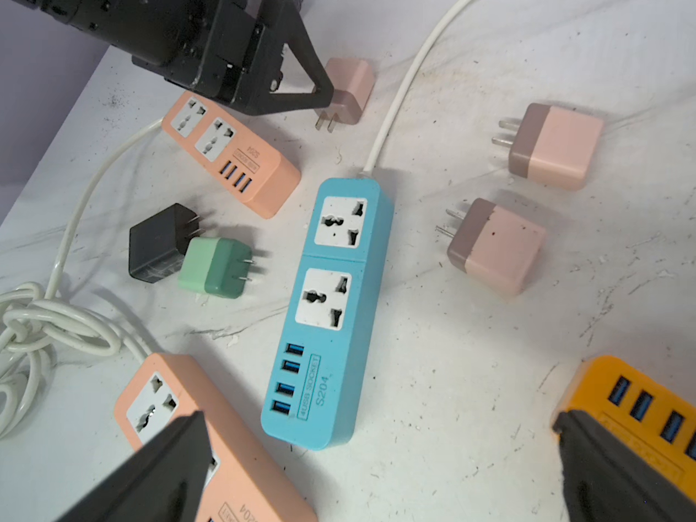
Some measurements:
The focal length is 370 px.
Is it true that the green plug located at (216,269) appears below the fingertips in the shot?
No
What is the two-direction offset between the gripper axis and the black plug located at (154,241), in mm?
191 mm left, then 65 mm down
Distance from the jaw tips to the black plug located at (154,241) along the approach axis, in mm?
About 210 mm
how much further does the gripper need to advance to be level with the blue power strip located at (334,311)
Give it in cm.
About 12.3 cm
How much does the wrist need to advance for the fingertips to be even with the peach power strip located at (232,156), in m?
About 0.240 m
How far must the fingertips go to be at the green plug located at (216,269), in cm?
About 22.3 cm
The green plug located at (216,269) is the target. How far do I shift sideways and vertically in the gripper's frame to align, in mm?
123 mm left, then 67 mm down
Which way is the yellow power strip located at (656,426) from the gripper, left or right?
Right
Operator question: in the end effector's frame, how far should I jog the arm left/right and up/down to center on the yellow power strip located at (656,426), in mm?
122 mm right, then 60 mm down
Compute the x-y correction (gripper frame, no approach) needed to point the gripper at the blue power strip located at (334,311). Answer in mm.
29 mm left, then 63 mm down
